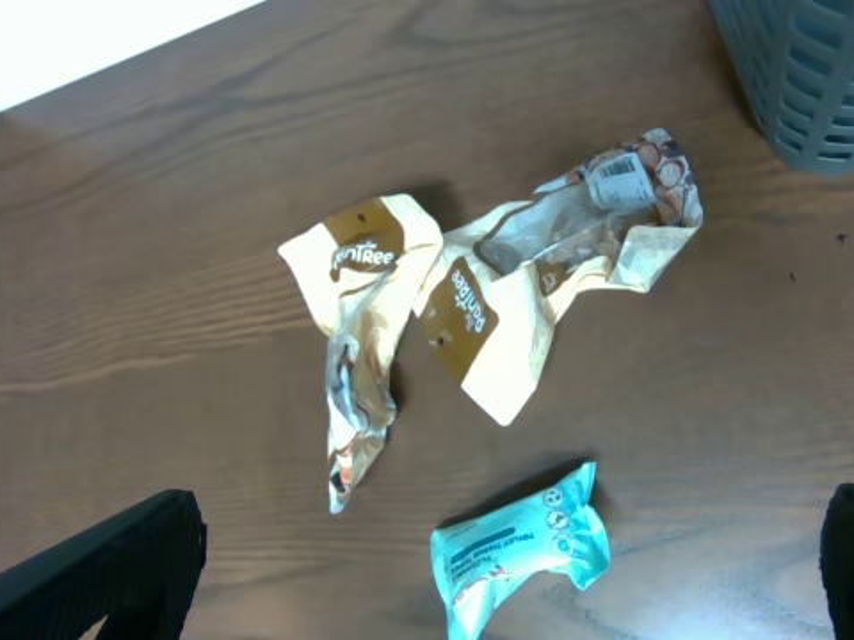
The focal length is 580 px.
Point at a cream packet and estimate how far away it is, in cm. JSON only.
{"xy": [580, 240], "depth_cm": 38.4}
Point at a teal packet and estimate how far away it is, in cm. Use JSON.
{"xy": [536, 536], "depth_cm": 34.0}
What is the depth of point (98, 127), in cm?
62.1
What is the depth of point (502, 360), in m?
0.378
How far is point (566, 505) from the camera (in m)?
0.348
